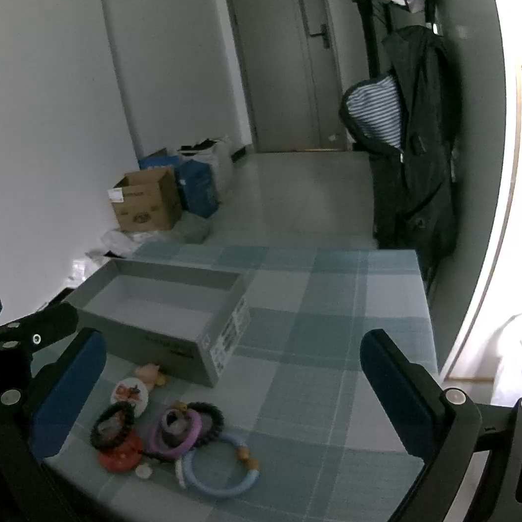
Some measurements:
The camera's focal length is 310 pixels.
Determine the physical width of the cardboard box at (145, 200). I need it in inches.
approx. 11.7 inches

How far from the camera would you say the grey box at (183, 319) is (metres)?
approx. 0.337 metres

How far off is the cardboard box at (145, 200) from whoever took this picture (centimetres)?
approx. 121.4 centimetres

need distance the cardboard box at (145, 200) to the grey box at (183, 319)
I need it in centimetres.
approx. 96.4 centimetres

